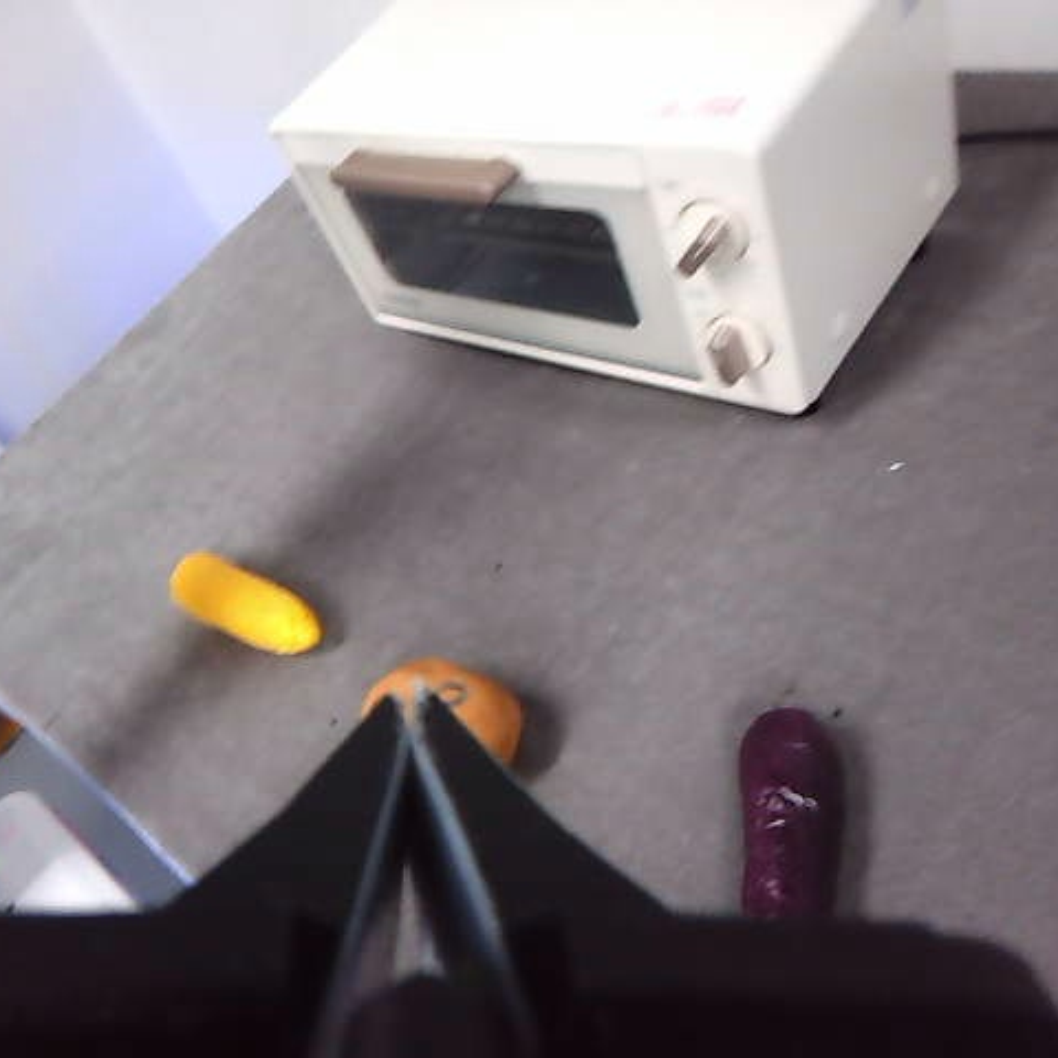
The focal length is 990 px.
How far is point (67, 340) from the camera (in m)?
1.606
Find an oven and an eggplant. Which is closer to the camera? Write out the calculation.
Oven: pixel (627, 186), depth ≈ 51.0 cm
Eggplant: pixel (787, 801), depth ≈ 42.7 cm
Depths: 42.7 < 51.0
Closer to the camera: eggplant
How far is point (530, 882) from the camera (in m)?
0.084
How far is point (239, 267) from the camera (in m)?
0.995
